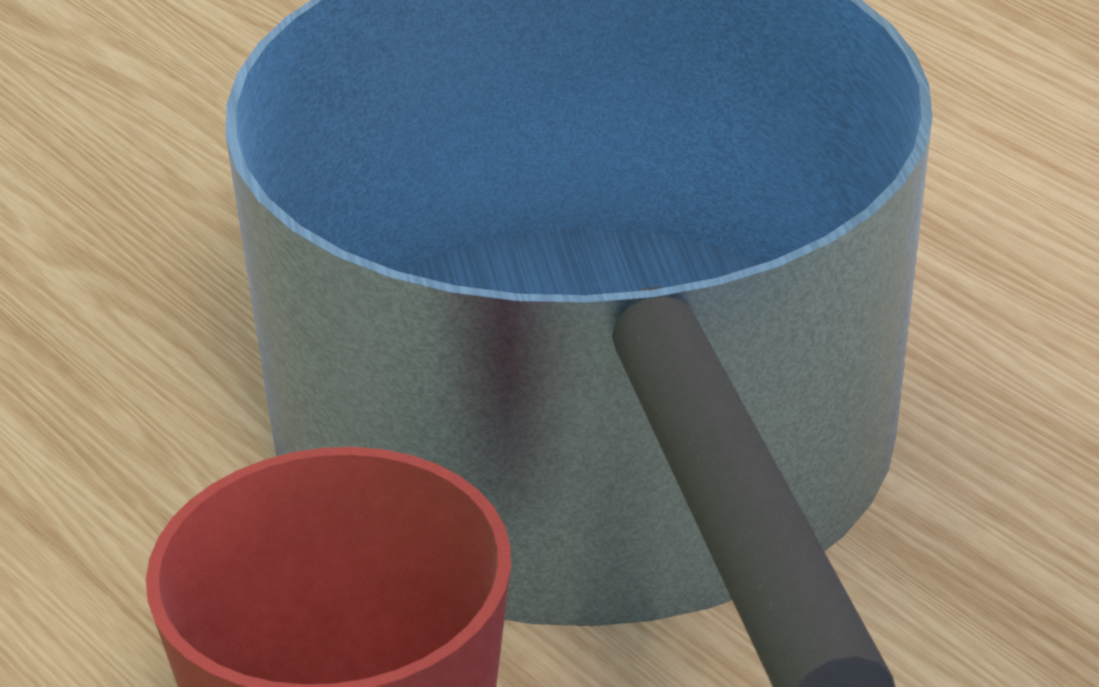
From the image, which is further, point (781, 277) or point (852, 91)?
point (852, 91)

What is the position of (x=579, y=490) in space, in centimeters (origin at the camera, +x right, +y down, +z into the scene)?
(0.8, 3.9, 64.6)

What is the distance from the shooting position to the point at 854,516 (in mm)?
707

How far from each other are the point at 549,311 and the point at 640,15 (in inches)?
7.74

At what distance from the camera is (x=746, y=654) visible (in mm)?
667

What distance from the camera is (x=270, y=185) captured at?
0.729 m

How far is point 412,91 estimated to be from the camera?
30.58 inches

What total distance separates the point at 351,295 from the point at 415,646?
0.093m

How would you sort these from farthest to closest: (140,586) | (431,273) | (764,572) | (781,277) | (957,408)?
(431,273), (957,408), (140,586), (781,277), (764,572)

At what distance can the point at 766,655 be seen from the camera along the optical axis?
47.8 centimetres

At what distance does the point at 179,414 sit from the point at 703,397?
0.252 meters

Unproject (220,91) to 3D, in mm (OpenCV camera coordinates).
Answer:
(-125, -96, 914)

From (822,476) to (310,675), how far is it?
0.523 feet

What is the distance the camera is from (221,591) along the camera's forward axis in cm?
58.4

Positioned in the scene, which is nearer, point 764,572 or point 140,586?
point 764,572

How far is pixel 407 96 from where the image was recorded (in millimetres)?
776

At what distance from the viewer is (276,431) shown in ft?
2.349

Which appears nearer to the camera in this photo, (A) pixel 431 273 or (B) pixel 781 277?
(B) pixel 781 277

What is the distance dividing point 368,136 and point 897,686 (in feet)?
0.821

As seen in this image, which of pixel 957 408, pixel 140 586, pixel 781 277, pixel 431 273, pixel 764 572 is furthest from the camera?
pixel 431 273

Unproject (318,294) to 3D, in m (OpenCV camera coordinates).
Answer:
(-0.062, -0.013, 0.641)

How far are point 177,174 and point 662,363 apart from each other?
339 mm

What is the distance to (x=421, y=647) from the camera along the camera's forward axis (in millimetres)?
605
